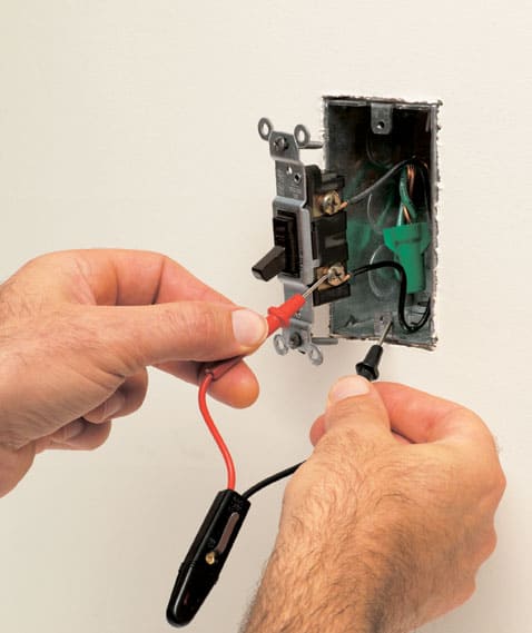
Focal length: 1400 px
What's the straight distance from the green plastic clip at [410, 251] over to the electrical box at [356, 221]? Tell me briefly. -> Estimated: 1.1 inches.
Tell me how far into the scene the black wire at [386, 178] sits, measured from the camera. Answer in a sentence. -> The camera is 22.3 inches from the black wire at [386, 178].
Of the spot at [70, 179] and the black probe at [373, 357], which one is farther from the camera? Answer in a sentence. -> The spot at [70, 179] is farther.
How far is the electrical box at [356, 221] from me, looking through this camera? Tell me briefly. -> Looks like 22.5 inches.
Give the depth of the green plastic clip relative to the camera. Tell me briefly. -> 22.1 inches, roughly.
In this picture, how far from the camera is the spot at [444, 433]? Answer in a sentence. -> Its depth is about 20.4 inches.
